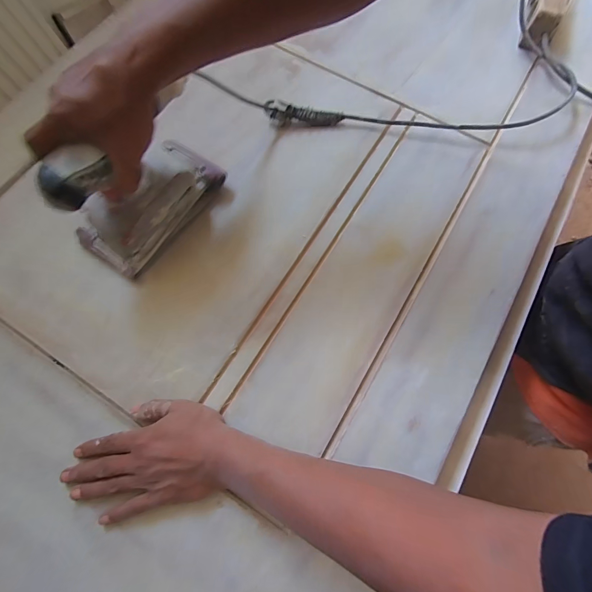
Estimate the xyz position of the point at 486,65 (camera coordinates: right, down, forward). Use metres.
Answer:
(0.338, -0.408, 0.535)

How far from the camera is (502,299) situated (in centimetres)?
39.6

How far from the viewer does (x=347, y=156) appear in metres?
0.466

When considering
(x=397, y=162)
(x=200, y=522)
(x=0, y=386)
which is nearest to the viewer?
(x=200, y=522)

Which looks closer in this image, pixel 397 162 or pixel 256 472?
pixel 256 472

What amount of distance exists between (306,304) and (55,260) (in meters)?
0.343

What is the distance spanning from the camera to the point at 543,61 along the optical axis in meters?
0.504

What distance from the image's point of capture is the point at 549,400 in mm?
459

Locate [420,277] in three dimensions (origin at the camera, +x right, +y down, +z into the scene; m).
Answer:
(0.169, -0.025, 0.409)

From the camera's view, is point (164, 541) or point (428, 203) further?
point (428, 203)

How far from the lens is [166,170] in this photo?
14.94 inches

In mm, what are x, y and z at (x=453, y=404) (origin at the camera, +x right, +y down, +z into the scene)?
(188, 130, 361)

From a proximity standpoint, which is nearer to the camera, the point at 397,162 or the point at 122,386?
the point at 122,386

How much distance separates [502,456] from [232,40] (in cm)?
162.9

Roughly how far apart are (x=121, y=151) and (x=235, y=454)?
31.0 cm

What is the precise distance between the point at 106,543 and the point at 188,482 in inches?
4.38

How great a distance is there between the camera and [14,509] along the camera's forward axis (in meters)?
0.323

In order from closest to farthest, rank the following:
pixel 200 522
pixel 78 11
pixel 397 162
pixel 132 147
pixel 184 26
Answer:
1. pixel 184 26
2. pixel 132 147
3. pixel 200 522
4. pixel 397 162
5. pixel 78 11

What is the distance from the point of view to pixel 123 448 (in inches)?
12.71

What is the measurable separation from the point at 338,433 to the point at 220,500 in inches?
5.80

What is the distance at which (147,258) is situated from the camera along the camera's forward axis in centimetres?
40.3

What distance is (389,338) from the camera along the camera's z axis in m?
0.387

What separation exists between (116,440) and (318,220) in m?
0.367
